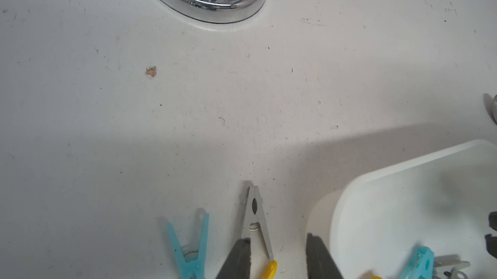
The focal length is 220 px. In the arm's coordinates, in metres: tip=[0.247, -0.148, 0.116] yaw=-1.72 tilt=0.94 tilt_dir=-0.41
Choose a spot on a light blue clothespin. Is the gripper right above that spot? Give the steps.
Light blue clothespin: at (416, 275)
Going straight down, the gripper lands at: (220, 229)
Offset right in the image ≈ 0.193 m
Offset up in the image ≈ -0.040 m
Image right, in the arm's axes = (cos(yaw), sin(yaw)) = (cos(-1.72), sin(-1.72)) = (-0.149, -0.989)
Image up, in the arm's axes = (-sin(yaw), cos(yaw)) = (0.989, -0.149)
Move = offset right × image right + offset up × image up = 0.193 × (-0.149, -0.989) + (-0.040) × (0.989, -0.149) = (-0.068, -0.185) m
Target = tip + move = (0.247, -0.148) + (-0.068, -0.185) = (0.179, -0.333) m
Length of the move = √((-0.068)² + (-0.185)²) = 0.197 m
Lined up (within 0.02 m)? 0.197 ≥ 0.02, so no
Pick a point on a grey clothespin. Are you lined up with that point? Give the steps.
Grey clothespin: at (253, 222)
Going straight down, the gripper lands at: (220, 229)
Offset right in the image ≈ 0.029 m
Offset up in the image ≈ 0.004 m
Image right, in the arm's axes = (cos(yaw), sin(yaw)) = (cos(-1.72), sin(-1.72)) = (-0.149, -0.989)
Image up, in the arm's axes = (-sin(yaw), cos(yaw)) = (0.989, -0.149)
Move = offset right × image right + offset up × image up = 0.029 × (-0.149, -0.989) + 0.004 × (0.989, -0.149) = (0.000, -0.029) m
Target = tip + move = (0.247, -0.148) + (0.000, -0.029) = (0.247, -0.177) m
Length of the move = √(0.000² + (-0.029)²) = 0.029 m
Lined up (within 0.02 m)? 0.029 ≥ 0.02, so no
